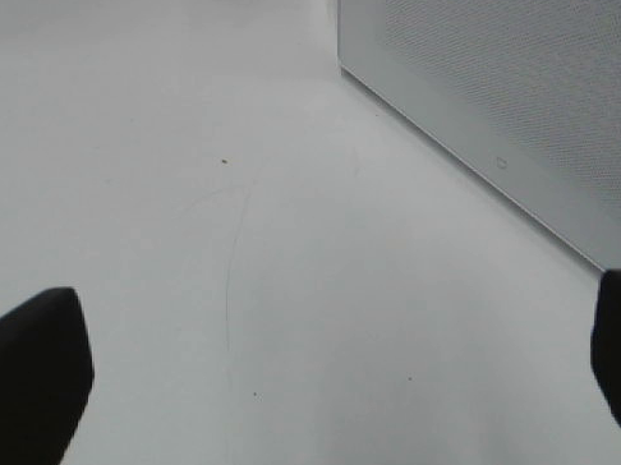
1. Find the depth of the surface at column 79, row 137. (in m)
I'd say 0.504 m.
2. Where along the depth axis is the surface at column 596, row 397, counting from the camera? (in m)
It's about 0.361 m away.
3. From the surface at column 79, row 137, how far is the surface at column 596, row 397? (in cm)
Approximately 40.8 cm.
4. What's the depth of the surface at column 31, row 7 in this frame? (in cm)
Somewhere near 61.1 cm.
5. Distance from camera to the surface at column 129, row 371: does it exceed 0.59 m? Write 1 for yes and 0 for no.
0
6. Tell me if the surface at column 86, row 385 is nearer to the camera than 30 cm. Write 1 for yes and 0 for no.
1
